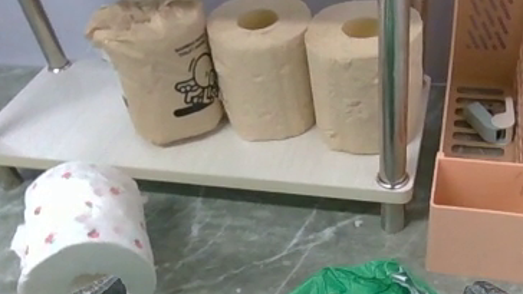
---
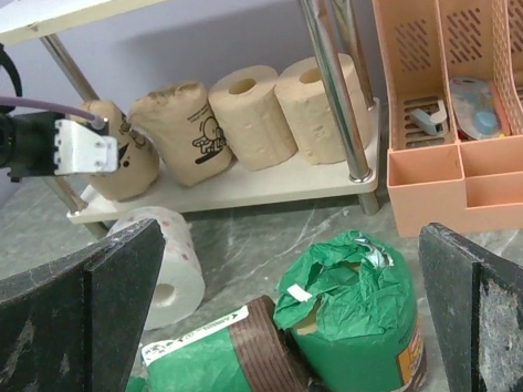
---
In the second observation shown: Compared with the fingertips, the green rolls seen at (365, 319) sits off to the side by 4.8cm to the right.
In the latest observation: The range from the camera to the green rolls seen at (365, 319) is 33.3cm.
